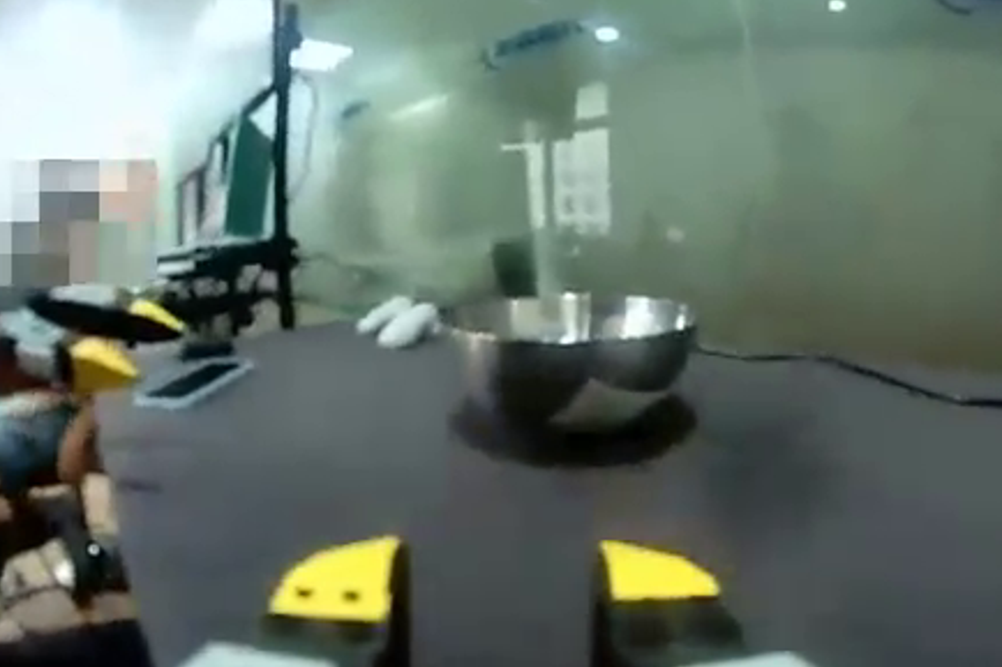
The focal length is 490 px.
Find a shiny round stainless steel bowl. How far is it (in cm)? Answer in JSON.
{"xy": [552, 363], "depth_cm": 28.4}
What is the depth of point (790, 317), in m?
0.572
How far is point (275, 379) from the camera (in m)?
0.518
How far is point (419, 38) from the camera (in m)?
0.997
